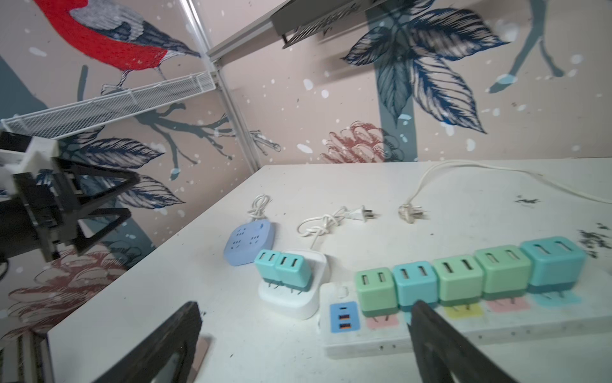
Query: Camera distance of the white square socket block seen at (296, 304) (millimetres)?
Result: It's 294 millimetres away.
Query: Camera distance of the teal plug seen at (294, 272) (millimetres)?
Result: It's 281 millimetres away.
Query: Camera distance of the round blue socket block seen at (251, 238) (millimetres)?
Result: It's 451 millimetres away.
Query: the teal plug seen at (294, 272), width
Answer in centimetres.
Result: Probably around 5.5 centimetres.
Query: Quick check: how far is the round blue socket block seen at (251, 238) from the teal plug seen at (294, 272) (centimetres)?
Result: My estimate is 19.6 centimetres.
